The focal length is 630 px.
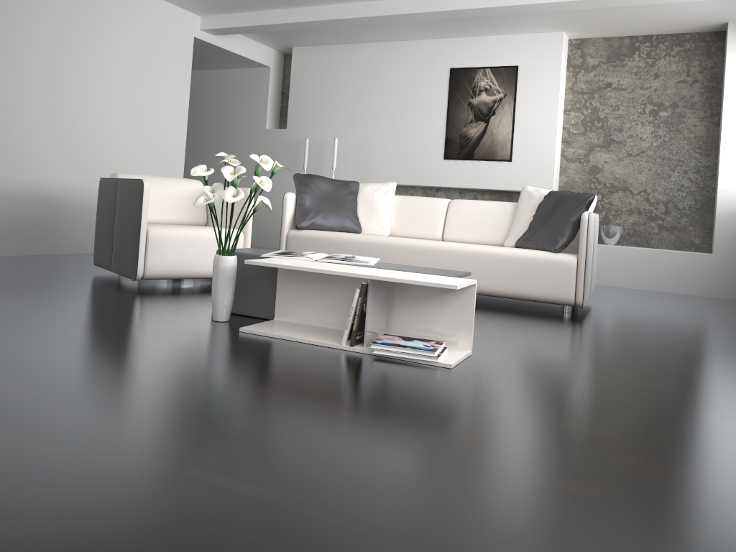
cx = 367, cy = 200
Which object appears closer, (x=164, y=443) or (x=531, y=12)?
(x=164, y=443)

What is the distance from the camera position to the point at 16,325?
8.52 feet

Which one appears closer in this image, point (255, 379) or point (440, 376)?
point (255, 379)

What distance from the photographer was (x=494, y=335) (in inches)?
123

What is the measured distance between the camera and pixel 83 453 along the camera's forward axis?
1394 millimetres

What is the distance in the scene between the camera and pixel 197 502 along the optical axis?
1209 millimetres

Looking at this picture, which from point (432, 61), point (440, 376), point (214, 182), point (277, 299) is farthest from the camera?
point (214, 182)

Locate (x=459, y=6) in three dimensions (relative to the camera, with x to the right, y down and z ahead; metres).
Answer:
(0.80, -1.68, 5.50)

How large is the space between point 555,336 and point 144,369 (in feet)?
6.67

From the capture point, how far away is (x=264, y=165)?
9.42 ft

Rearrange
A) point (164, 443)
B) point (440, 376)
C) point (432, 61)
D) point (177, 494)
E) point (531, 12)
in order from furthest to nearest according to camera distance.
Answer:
point (432, 61)
point (531, 12)
point (440, 376)
point (164, 443)
point (177, 494)

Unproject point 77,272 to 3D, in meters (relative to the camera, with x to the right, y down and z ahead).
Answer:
(-2.00, 0.50, 4.35)

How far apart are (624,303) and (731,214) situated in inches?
67.6

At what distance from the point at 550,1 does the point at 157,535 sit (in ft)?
16.3

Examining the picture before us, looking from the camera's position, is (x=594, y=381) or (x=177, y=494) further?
(x=594, y=381)

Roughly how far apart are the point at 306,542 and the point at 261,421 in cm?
61

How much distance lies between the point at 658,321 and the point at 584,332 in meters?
0.89

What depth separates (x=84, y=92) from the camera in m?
5.54

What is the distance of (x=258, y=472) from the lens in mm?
1359

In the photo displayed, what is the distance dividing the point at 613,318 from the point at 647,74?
327 centimetres

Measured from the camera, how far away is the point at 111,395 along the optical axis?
180 cm

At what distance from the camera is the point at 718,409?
2099mm

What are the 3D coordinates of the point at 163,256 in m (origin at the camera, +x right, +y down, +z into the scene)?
(-1.24, 0.35, 3.85)
